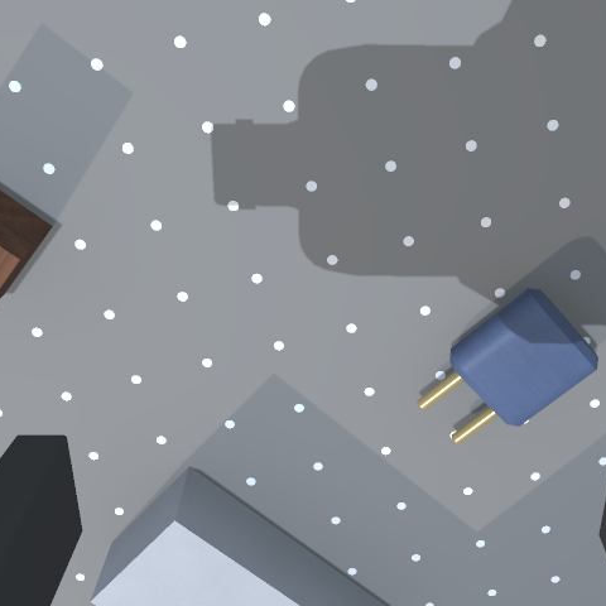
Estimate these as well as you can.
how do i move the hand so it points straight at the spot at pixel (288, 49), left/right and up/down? Left: 1.7 cm, then up: 3.5 cm.
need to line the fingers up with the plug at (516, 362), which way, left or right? Right.
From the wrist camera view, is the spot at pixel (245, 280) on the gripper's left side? Yes.
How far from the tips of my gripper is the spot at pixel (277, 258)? About 16.0 cm.
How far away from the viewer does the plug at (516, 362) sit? About 26.8 cm.
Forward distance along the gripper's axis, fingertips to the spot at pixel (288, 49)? About 15.8 cm.
